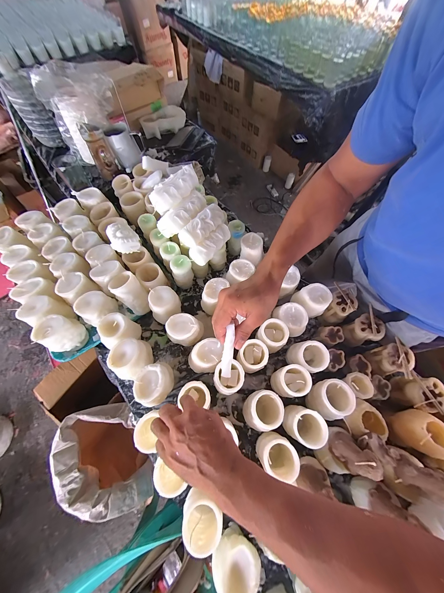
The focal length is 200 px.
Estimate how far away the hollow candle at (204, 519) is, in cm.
32.2
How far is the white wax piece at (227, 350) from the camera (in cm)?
33.2
